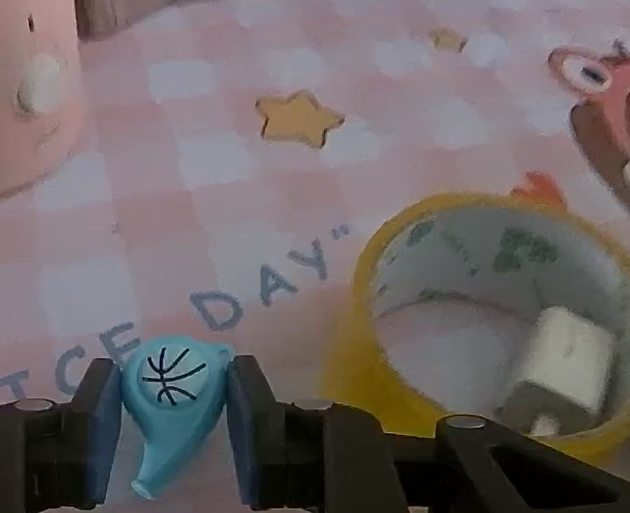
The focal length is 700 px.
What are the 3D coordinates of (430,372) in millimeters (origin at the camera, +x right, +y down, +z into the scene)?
(36, 35, 210)

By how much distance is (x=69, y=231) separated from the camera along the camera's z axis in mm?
224

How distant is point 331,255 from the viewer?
0.236 m

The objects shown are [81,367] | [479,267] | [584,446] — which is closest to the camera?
[584,446]

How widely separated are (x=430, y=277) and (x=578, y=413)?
0.065m

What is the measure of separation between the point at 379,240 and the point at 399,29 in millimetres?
195

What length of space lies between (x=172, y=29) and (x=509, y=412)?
22.9cm

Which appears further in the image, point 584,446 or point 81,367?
point 81,367

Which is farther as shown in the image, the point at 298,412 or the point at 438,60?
the point at 438,60

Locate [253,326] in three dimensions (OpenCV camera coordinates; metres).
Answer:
(-0.018, 0.021, 0.211)

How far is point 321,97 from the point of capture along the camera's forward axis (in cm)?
29.3

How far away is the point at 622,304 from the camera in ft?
0.627

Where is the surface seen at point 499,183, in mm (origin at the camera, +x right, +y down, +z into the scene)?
(74, -28, 274)

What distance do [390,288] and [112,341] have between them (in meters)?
0.083

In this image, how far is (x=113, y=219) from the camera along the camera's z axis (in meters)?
0.231

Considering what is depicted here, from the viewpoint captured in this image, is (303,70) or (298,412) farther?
(303,70)

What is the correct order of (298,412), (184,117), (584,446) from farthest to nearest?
(184,117), (584,446), (298,412)

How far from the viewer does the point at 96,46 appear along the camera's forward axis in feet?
0.977

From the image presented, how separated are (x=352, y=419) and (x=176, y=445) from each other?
1.99 inches

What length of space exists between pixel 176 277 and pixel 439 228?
0.083 m

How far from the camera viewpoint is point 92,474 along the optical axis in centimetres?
9.5

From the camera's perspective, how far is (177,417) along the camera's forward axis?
0.137 metres

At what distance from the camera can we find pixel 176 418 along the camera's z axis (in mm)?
137
